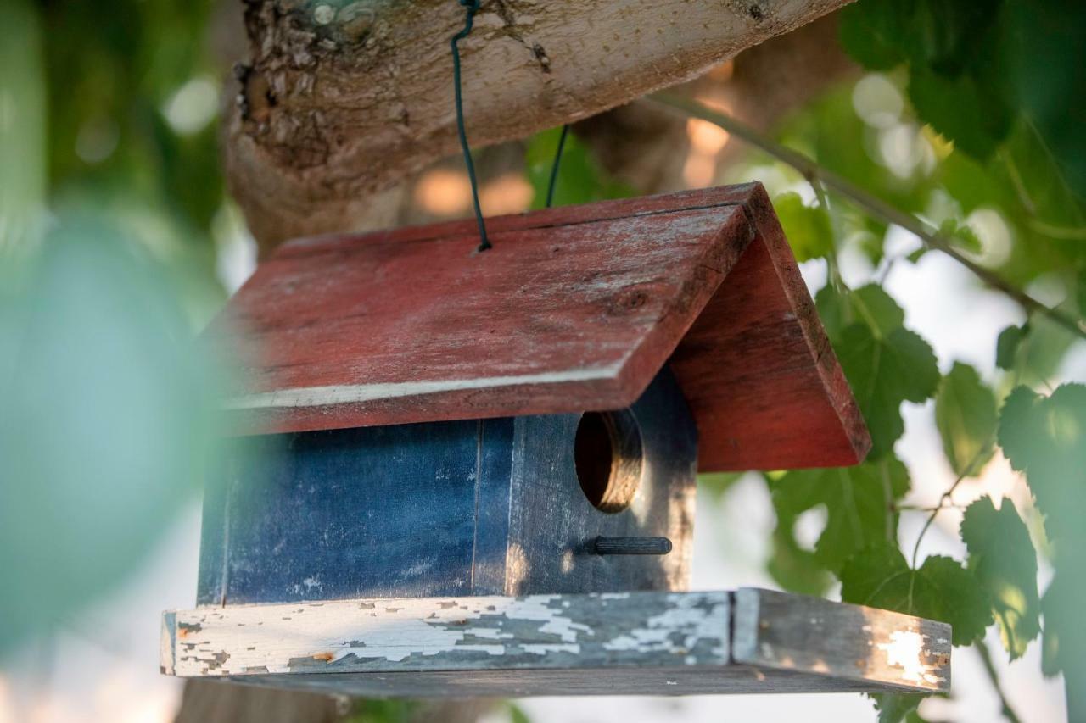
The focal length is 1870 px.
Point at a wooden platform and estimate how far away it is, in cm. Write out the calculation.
Position in the image: (563, 642)
Edge pixels: (162, 642), (949, 648)
Span in pixels = √((949 - 162)² + (648 - 642)²) = 787 px
True span ≈ 27.0 cm
Distance from the camera = focal length · true span / span in pixels = 1870 · 27.0 / 787 = 64.2 cm
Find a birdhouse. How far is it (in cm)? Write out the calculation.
Position in the image: (526, 461)
Edge pixels: (210, 483), (868, 440)
Span in pixels = √((868 - 210)² + (483 - 440)²) = 659 px
True span ≈ 24.4 cm
Distance from the camera = focal length · true span / span in pixels = 1870 · 24.4 / 659 = 69.2 cm
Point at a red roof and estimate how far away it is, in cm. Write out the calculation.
Position in the image: (553, 325)
Edge pixels: (210, 325), (825, 336)
Span in pixels = √((825 - 210)² + (336 - 325)²) = 615 px
True span ≈ 23.0 cm
Distance from the camera = focal length · true span / span in pixels = 1870 · 23.0 / 615 = 69.9 cm
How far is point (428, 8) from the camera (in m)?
0.752
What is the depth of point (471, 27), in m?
0.739
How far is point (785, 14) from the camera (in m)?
0.689
